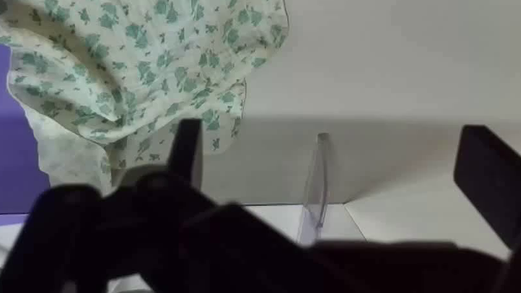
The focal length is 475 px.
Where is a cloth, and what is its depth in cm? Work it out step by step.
Location: (164, 6)
Opposite edges: (10, 93), (285, 8)
Size in the image = sqrt((285 - 10)^2 + (93 - 8)^2) = 288 px
Actual size: about 27.8 cm
Distance from the camera = focal length * actual size / size in the image = 475 * 27.8 / 288 = 45.9 cm
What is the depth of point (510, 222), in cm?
13.1
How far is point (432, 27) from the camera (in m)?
0.530
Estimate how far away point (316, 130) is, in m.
0.556
